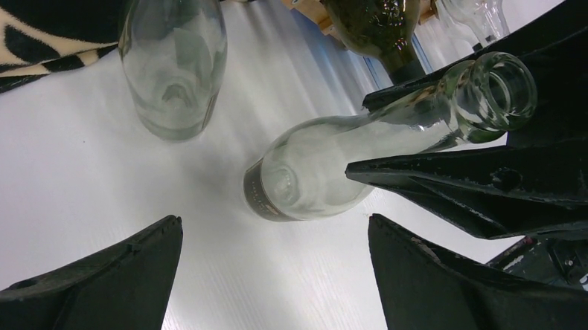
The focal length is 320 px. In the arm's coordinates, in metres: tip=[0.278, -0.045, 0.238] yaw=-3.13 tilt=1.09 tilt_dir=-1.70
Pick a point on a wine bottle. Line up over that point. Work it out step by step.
Wine bottle: at (314, 167)
Spot straight below the gripper: (222, 233)
Error right in the picture ≈ 0.043 m
Error up in the picture ≈ 0.039 m
Picture right, in the arm's axes = (cos(yaw), sin(yaw)) = (cos(-3.13), sin(-3.13)) = (-1.000, -0.012)
Picture up, in the arm's axes = (-sin(yaw), cos(yaw)) = (0.012, -1.000)
Move = error right × picture right + error up × picture up = 0.043 × (-1.000, -0.012) + 0.039 × (0.012, -1.000) = (-0.043, -0.040) m
Target = tip + move = (0.278, -0.045) + (-0.043, -0.040) = (0.235, -0.085) m
Length of the move = √((-0.043)² + (-0.040)²) = 0.059 m
Already lined up (within 0.02 m)? 0.059 ≥ 0.02, so no
